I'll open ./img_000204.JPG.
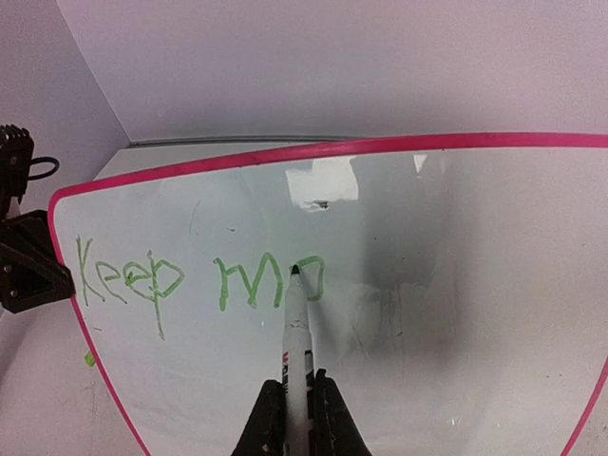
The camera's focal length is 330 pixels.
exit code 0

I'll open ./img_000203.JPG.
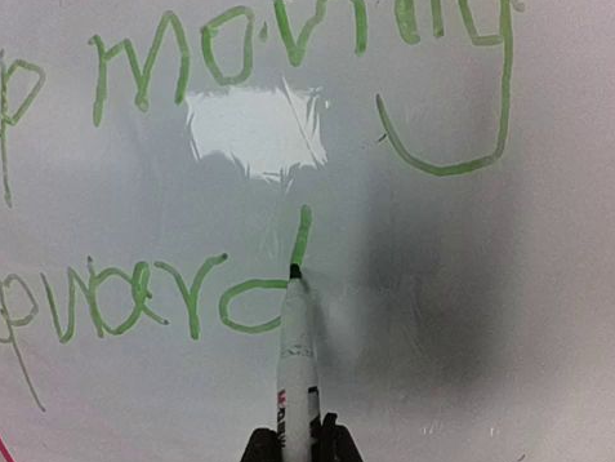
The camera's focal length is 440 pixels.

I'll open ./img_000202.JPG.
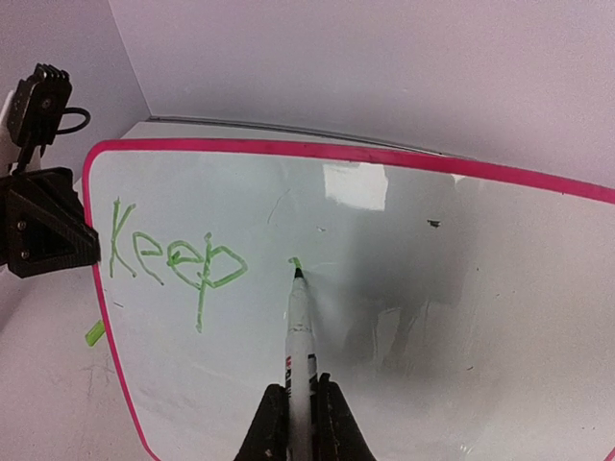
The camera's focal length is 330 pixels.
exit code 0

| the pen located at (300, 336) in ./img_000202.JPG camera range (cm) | 11.0 |
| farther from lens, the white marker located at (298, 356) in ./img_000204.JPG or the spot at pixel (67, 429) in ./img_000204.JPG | spot at pixel (67, 429) in ./img_000204.JPG |
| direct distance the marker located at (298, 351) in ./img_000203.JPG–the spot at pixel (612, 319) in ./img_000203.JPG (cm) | 11.1 |
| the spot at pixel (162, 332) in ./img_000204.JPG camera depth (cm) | 17.5 |
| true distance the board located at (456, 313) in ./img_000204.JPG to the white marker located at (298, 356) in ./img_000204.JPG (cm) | 8.8 |
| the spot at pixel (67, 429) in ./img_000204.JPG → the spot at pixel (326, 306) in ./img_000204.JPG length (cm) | 42.0 |
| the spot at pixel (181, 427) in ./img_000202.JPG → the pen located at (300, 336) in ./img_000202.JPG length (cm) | 15.4 |
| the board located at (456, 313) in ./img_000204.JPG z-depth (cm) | 14.2 |
